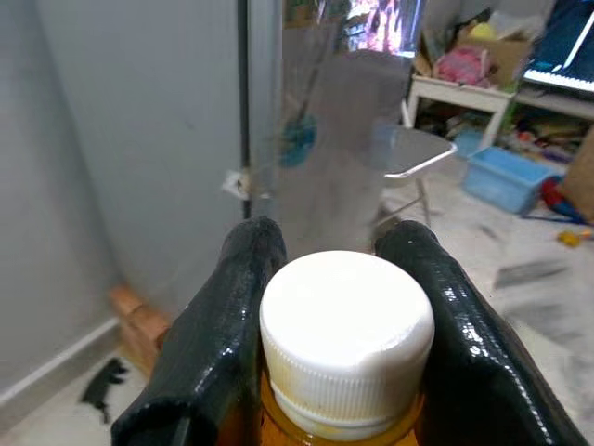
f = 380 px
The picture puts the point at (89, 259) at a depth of 33.5 inches.
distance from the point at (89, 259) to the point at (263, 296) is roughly 36.1 inches
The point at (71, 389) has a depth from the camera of 35.2 inches.
